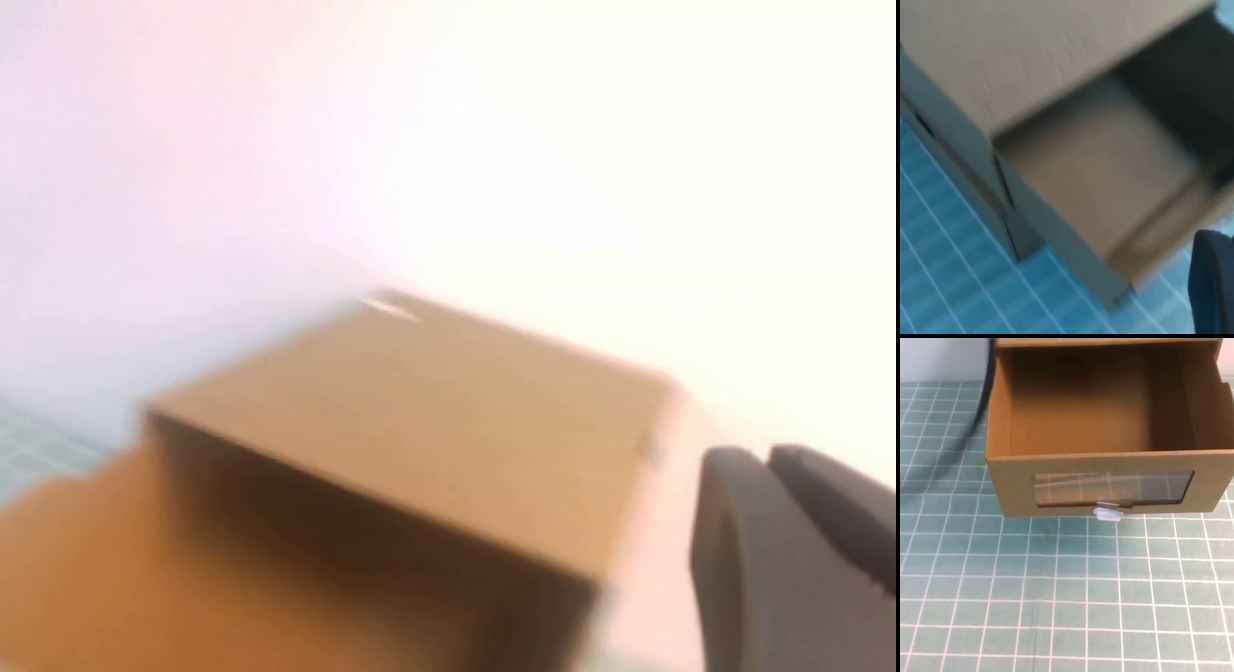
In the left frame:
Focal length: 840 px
> Guess how far point (894, 252) is from the lens.
a) 42.2 in
b) 72.9 in
c) 125.8 in
d) 24.4 in
d)
> Guess how far point (791, 150) is from the lens.
a) 208.3 in
b) 24.2 in
c) 49.6 in
d) 101.7 in
b)
> Guess how far point (728, 56) is from the lens.
a) 5.6 in
b) 11.5 in
c) 23.8 in
c)
> Guess how far point (635, 454) is from the lens.
a) 11.1 in
b) 21.6 in
c) 42.2 in
d) 5.7 in
b)
> Guess how far point (472, 507) is from the lens.
a) 17.6 in
b) 10.5 in
c) 29.4 in
d) 6.3 in
a)
